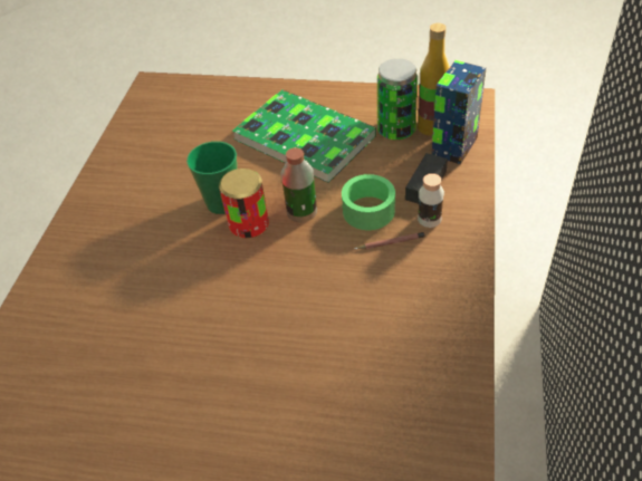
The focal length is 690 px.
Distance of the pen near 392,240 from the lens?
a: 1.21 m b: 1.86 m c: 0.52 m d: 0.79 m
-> a
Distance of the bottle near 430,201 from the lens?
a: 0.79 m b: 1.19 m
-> b
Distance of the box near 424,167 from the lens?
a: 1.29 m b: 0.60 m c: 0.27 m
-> a
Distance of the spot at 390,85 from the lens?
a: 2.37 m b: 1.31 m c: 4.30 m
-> b
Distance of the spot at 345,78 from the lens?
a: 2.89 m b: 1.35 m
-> a
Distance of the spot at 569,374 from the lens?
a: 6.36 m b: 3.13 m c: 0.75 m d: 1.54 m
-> d
